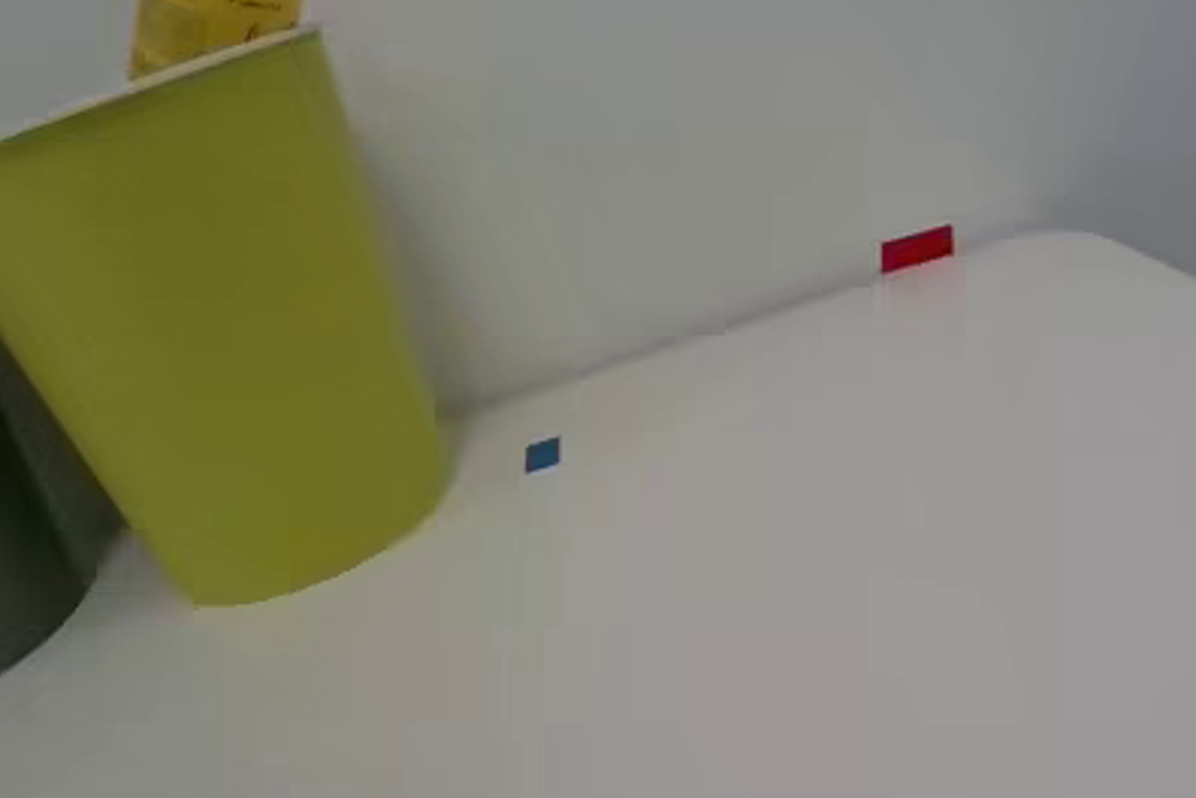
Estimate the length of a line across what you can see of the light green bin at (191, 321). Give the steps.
Actual size ≈ 22.8 cm
Edges: (106, 104), (274, 592)
Size in the image = √((274 - 106)² + (592 - 104)²) = 516 px
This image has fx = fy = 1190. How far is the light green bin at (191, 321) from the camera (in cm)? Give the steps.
Depth = focal length · actual size / size in the image = 1190 · 22.8 / 516 = 52.6 cm
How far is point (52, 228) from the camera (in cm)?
47.2
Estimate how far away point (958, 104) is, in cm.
67.0
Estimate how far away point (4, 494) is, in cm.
59.3
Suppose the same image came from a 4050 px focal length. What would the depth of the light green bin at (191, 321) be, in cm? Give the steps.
Depth = focal length · actual size / size in the image = 4050 · 22.8 / 516 = 179.0 cm
